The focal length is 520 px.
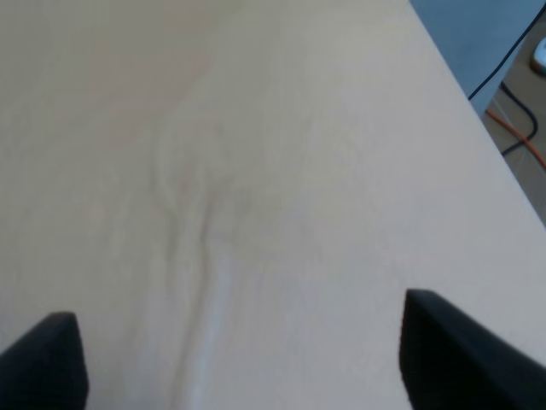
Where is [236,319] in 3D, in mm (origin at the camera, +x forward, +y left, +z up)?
(373, 30, -73)

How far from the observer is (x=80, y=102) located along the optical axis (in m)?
0.469

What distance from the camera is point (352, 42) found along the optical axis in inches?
19.96

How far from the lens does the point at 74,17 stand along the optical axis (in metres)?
0.521

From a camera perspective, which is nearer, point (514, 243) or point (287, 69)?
point (514, 243)

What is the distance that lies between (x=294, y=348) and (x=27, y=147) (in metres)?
0.280

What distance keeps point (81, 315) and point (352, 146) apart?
9.92 inches

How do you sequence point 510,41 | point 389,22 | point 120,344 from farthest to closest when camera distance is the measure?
1. point 510,41
2. point 389,22
3. point 120,344

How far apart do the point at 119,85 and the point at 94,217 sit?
136mm

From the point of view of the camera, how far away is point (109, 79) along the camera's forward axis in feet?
1.582

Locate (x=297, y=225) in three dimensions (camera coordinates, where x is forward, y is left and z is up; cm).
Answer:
(41.0, -1.5, -0.7)

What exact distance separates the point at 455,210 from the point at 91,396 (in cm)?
29.8

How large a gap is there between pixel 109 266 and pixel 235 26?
0.883 feet

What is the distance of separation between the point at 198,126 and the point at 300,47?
0.132 m

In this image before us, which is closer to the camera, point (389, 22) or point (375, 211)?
point (375, 211)

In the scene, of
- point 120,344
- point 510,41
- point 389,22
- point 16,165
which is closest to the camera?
point 120,344

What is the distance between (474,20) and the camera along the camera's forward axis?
2.722ft

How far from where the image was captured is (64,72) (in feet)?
1.594

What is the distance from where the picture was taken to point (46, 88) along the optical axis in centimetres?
47.7

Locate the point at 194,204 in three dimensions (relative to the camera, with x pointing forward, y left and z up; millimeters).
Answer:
(419, 67, 9)

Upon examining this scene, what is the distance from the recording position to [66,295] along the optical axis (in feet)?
1.253

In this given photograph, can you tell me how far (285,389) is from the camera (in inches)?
13.77

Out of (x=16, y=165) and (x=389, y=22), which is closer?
(x=16, y=165)
